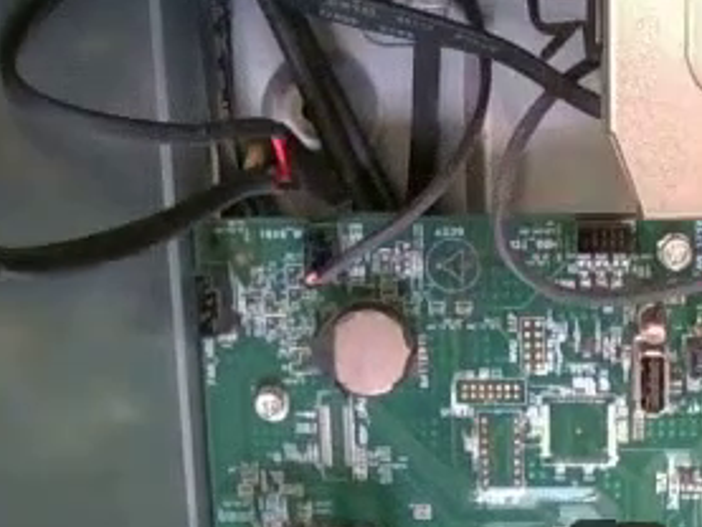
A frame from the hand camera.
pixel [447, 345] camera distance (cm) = 23.1
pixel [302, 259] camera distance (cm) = 23.5
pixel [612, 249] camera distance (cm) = 21.7
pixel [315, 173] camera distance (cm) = 22.8
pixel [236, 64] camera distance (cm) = 24.8
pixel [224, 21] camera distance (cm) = 24.5
